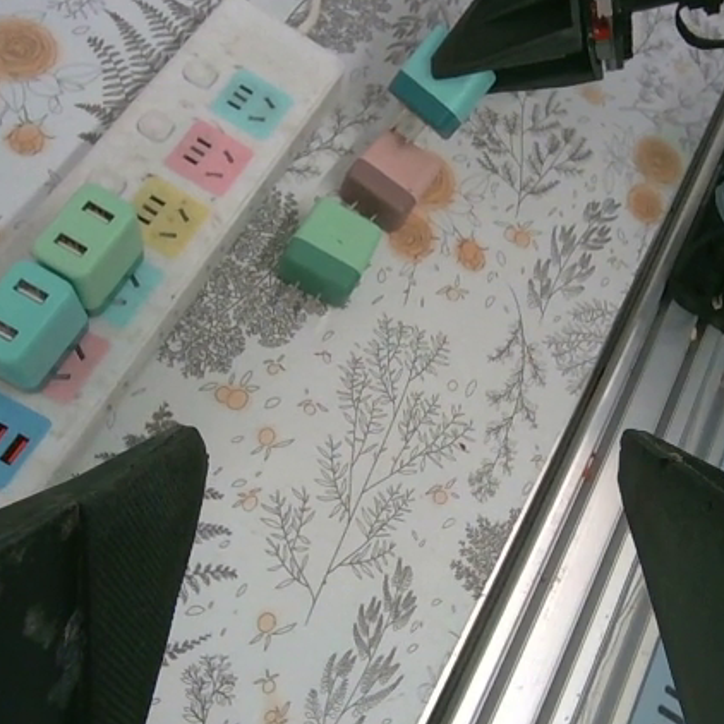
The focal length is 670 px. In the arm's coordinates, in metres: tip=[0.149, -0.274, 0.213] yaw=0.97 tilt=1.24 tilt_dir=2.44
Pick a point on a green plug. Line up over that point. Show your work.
Green plug: at (86, 244)
Spot straight below the gripper: (299, 531)
Error right in the picture ≈ -0.102 m
Error up in the picture ≈ 0.101 m
Picture right, in the arm's axes = (cos(yaw), sin(yaw)) = (cos(0.97), sin(0.97)) = (0.565, 0.825)
Picture up, in the arm's axes = (-sin(yaw), cos(yaw)) = (-0.825, 0.565)
Move = error right * picture right + error up * picture up = -0.102 * (0.565, 0.825) + 0.101 * (-0.825, 0.565) = (-0.141, -0.027) m
Goal = tip + move = (0.149, -0.274) + (-0.141, -0.027) = (0.008, -0.301) m
Length of the move = sqrt((-0.141)^2 + (-0.027)^2) = 0.144 m
Lined up before the move (within 0.02 m)? 0.144 >= 0.02, so no
